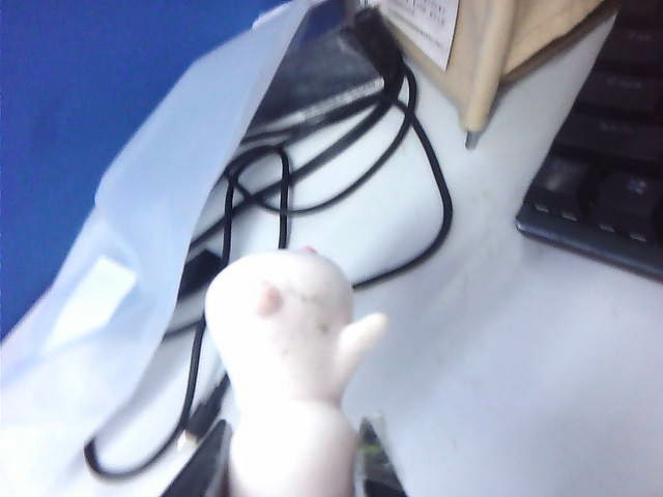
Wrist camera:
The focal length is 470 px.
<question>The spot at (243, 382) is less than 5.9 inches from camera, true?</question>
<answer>Yes.</answer>
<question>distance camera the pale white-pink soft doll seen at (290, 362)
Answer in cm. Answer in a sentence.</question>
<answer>From where the picture was taken, the pale white-pink soft doll seen at (290, 362) is about 9.2 centimeters away.</answer>
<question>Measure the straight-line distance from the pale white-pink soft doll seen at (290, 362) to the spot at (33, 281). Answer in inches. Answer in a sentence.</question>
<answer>The distance separating the pale white-pink soft doll seen at (290, 362) and the spot at (33, 281) is roughly 12.1 inches.</answer>
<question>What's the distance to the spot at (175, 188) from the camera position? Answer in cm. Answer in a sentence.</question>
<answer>The distance from the camera to the spot at (175, 188) is 23.4 centimeters.</answer>
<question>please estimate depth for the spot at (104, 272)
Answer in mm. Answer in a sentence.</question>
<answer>Measured from the camera, the spot at (104, 272) is 265 millimeters away.</answer>
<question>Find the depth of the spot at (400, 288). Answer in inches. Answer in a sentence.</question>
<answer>The depth of the spot at (400, 288) is 8.5 inches.</answer>
